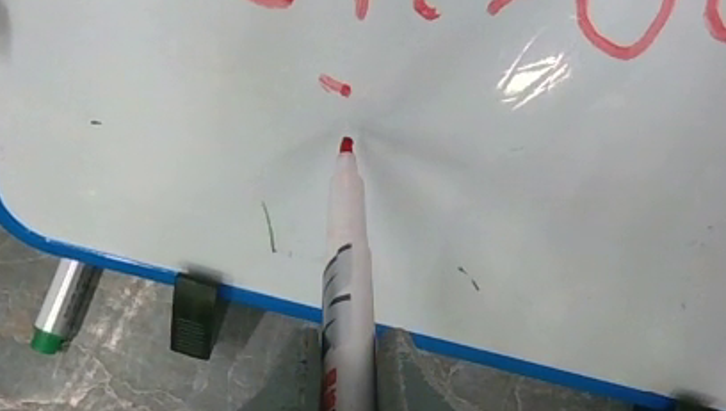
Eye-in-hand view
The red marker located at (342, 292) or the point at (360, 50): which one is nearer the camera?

The red marker located at (342, 292)

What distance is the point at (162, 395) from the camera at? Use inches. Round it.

Approximately 10 in

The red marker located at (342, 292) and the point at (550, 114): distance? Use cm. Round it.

Approximately 7 cm

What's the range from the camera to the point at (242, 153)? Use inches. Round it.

Approximately 8 in

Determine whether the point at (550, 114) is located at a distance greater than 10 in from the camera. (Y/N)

N

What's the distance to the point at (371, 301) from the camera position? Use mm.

Approximately 143 mm

